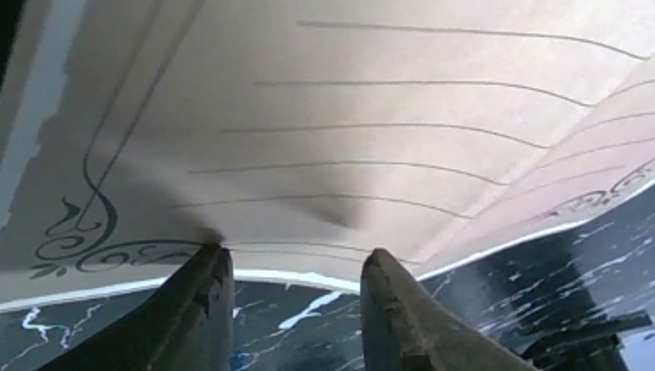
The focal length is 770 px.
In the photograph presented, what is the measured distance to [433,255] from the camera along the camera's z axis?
20.7cm

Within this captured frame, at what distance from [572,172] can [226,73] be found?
11.5cm

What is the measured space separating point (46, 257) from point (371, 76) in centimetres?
6.0

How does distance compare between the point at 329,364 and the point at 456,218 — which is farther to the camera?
the point at 329,364

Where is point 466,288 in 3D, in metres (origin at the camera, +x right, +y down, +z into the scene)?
(0.048, 0.036, 0.268)

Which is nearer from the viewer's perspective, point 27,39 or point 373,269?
point 27,39

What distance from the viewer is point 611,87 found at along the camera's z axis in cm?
14.2

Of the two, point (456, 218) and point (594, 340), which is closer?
point (456, 218)

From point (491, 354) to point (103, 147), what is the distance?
55 millimetres

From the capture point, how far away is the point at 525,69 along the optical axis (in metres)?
0.122

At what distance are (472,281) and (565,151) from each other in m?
0.100

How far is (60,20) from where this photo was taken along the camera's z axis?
74 mm

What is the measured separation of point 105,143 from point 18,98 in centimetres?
1.6

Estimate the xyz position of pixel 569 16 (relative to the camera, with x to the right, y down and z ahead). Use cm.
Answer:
(3.5, -2.5, 11.2)

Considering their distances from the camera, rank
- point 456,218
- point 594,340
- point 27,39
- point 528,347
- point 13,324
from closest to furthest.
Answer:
point 27,39, point 13,324, point 456,218, point 528,347, point 594,340

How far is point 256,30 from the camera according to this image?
87 millimetres

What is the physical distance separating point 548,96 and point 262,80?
61 mm

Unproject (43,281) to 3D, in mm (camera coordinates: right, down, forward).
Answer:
(-49, 17, 132)

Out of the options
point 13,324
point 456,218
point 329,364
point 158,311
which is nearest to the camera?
point 158,311

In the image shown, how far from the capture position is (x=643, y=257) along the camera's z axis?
0.341 m

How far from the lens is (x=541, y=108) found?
5.47 inches

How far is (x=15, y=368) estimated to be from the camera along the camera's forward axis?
0.172 m

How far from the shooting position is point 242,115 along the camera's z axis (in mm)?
104
